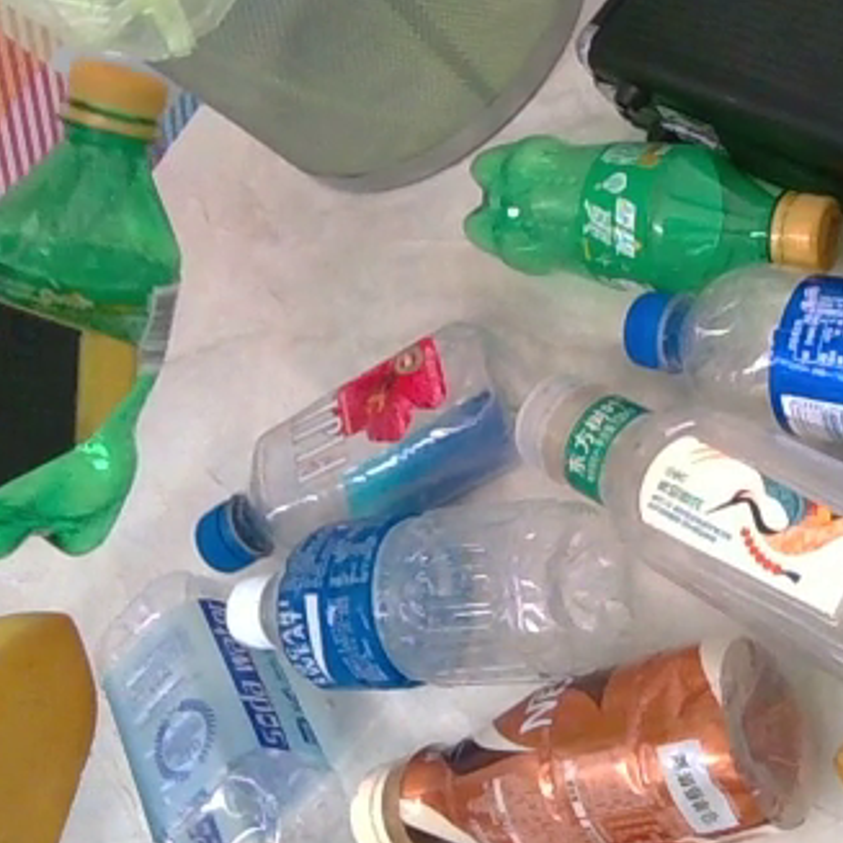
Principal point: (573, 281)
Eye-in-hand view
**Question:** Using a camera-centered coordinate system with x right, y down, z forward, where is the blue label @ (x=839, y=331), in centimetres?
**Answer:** [8.5, 1.6, 32.5]

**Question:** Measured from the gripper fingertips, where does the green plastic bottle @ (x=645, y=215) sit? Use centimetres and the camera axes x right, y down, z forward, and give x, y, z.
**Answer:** [2.6, -6.0, 29.4]

